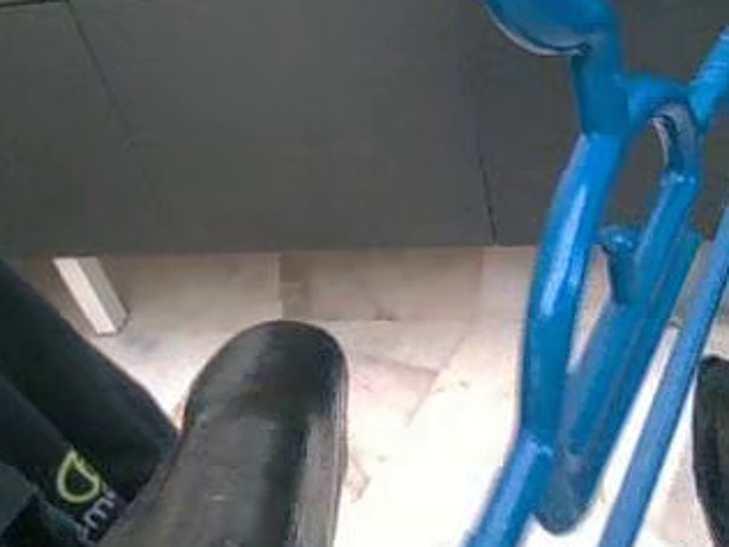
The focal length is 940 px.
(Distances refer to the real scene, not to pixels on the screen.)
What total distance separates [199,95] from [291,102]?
0.324 feet

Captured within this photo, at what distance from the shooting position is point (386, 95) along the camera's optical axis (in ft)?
3.019

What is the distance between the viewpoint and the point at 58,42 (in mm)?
978

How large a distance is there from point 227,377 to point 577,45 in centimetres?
5.2

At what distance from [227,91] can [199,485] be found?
36.46 inches

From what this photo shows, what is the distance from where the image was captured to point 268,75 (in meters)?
0.939

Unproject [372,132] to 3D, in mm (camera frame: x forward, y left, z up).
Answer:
(952, -8, 142)

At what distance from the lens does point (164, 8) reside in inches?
36.27

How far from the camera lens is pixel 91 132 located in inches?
41.14

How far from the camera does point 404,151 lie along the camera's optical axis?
95.7 centimetres

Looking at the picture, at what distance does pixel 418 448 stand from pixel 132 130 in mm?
490

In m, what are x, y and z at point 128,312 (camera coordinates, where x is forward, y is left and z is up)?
(1.453, 0.359, -0.060)

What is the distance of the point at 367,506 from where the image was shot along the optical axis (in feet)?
3.530

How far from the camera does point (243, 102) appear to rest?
969 mm

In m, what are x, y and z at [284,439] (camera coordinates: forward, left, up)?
(0.074, 0.006, -0.013)

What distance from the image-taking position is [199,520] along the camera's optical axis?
0.065m
